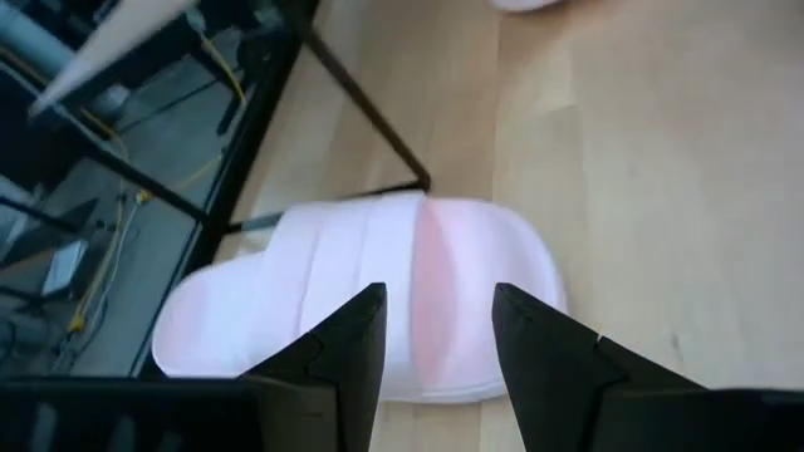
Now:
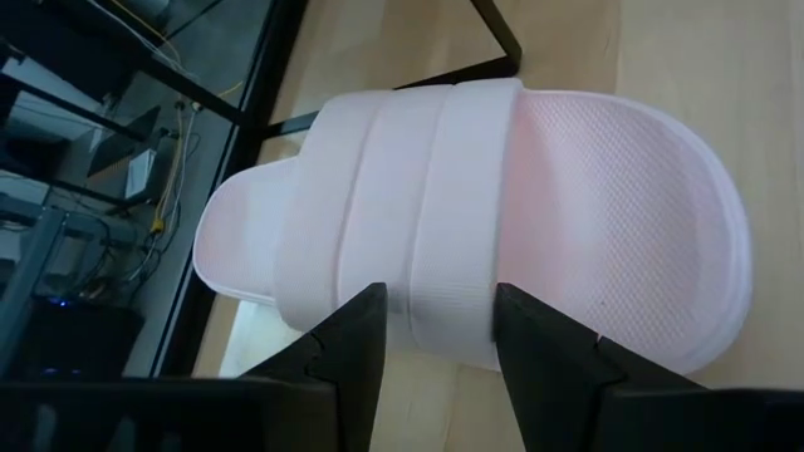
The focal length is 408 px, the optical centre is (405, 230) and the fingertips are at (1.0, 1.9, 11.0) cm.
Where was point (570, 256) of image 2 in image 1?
[464, 313]
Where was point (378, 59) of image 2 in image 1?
[328, 173]
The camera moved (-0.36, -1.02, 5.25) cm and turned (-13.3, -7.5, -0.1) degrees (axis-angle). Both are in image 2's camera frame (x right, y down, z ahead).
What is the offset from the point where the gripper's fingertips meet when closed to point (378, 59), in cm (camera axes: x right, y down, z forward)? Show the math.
Same point in image 1: (328, 173)
Lens distortion: small, but there's too little parallax to triangulate reliably
Depth ≈ 24.7 cm
Right of the camera = (x - centre x) * depth / focal length = (378 - 405) * 24.7 / 408 = -1.6 cm
Down from the camera = (y - centre y) * depth / focal length = (59 - 230) * 24.7 / 408 = -10.4 cm
Offset = (right, down, depth) - fingertips = (-1.6, -10.4, 24.7) - (1.0, 1.9, 11.0) = (-2.6, -12.3, 13.7) cm
Between the fingers? no
